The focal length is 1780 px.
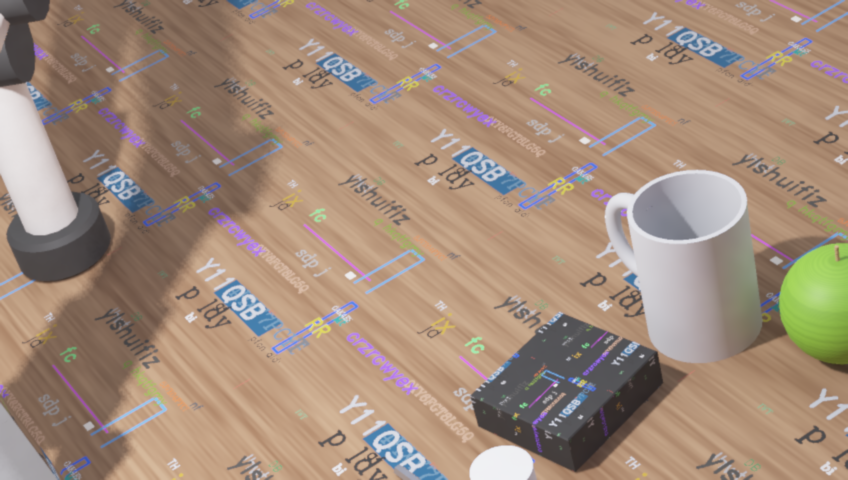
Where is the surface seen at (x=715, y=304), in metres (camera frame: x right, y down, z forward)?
(0.173, 0.038, 1.058)

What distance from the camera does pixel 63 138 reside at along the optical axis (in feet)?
4.783

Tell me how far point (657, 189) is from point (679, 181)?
0.047 feet

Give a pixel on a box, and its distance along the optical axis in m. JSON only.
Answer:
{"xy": [567, 390], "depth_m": 1.051}

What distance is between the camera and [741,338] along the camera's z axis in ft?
3.546

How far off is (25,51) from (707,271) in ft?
1.632

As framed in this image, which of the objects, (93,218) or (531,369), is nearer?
(531,369)

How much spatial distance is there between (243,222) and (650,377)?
37.4cm

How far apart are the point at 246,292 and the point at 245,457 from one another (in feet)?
0.547

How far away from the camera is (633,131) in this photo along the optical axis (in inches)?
50.92

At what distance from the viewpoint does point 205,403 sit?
3.792 feet

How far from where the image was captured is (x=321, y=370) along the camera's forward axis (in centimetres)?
115.7

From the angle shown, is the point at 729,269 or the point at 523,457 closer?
the point at 523,457

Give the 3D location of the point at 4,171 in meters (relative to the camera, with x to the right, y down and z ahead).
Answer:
(-0.297, -0.048, 1.258)

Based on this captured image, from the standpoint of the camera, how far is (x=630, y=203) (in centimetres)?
107.0

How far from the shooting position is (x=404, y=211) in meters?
1.276

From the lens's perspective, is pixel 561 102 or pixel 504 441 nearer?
pixel 504 441

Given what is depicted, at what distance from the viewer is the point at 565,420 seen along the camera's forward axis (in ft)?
3.385
